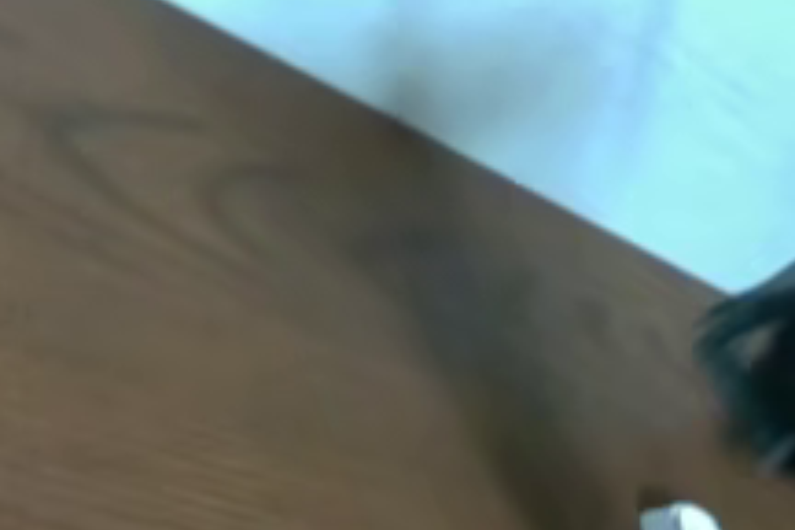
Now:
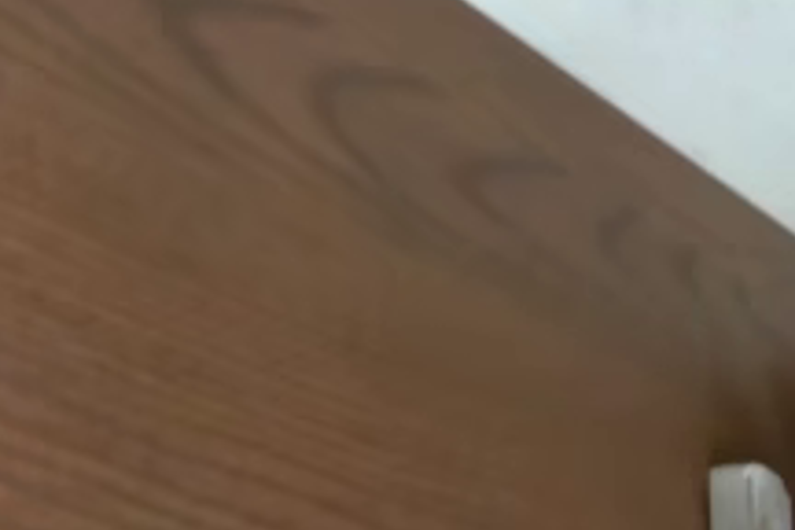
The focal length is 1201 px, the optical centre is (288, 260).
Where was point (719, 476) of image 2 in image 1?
[648, 520]
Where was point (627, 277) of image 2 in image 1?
[534, 337]
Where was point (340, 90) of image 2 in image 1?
[227, 187]
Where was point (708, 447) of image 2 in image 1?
[634, 492]
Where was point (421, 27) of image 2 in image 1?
[303, 122]
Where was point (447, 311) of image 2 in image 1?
[352, 383]
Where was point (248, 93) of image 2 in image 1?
[136, 198]
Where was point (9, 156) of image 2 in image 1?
out of view
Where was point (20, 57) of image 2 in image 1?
out of view
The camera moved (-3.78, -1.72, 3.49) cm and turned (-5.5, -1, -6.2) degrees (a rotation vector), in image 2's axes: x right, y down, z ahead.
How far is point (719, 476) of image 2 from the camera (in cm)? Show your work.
Match in image 1: (648, 520)
Lens distortion: small
With the camera's turn undone = (648, 520) rotated by (5.5, 1, 6.2) degrees = (641, 440)
Parallax in x = 641 − 719 = -78 px
Pixels from centre = 641 − 288 = 353 px
Depth = (focal length × move right − pixels from centre × move ahead) / parallax = (1201 × (-3.78) − 353 × 3.49) / (-78) = (-4539.78 − 1231.97) / (-78) = -5771.75 / (-78) = 74.0 cm
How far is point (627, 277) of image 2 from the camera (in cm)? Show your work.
Match in image 1: (534, 337)
Lens distortion: small
With the camera's turn undone = (534, 337) rotated by (5.5, 1, 6.2) degrees = (552, 249)
Parallax in x = 552 − 627 = -75 px
Pixels from centre = 552 − 288 = 264 px
Depth = (focal length × move right − pixels from centre × move ahead) / parallax = (1201 × (-3.78) − 264 × 3.49) / (-75) = (-4539.78 − 921.36) / (-75) = -5461.14 / (-75) = 72.8 cm
